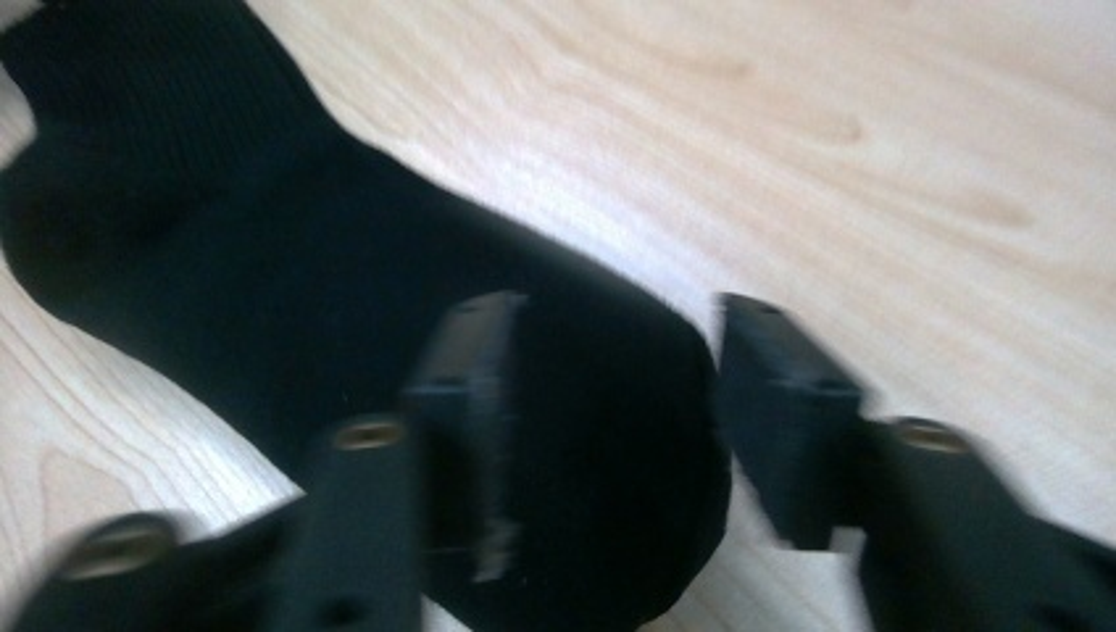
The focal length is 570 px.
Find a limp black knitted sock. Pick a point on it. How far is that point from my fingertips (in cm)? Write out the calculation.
Where the fingertips would meet: pixel (602, 349), depth ≈ 11.2 cm
Limp black knitted sock: pixel (230, 240), depth ≈ 16.3 cm
Forward = object depth − fingertip depth = 16.3 − 11.2 = 5.1 cm
Right of the fingertips ≈ -10.2 cm
Down from the fingertips ≈ -2.8 cm
Straight-line distance = √(forward² + right² + down²) = √(5.1² + (-10.2)² + (-2.8)²) = 11.7 cm
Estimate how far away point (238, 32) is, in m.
0.201
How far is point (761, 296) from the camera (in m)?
0.154
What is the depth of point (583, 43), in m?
0.202
